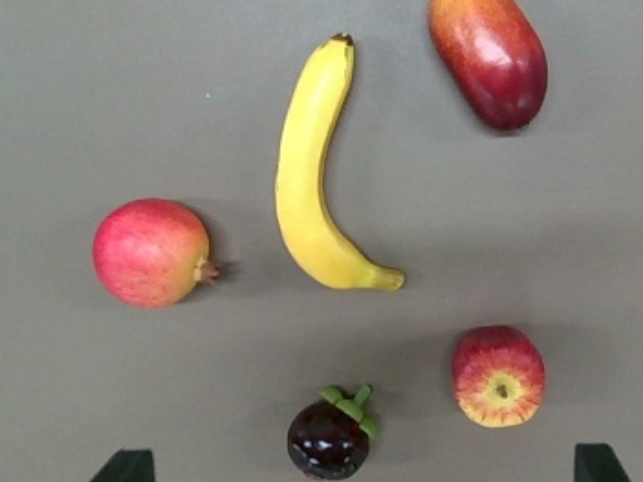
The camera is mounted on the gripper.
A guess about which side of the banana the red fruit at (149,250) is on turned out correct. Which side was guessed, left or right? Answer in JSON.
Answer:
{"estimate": "left"}
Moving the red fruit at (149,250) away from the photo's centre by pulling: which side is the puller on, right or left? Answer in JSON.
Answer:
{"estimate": "left"}
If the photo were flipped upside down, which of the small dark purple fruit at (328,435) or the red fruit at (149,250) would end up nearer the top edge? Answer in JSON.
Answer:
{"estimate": "the small dark purple fruit"}
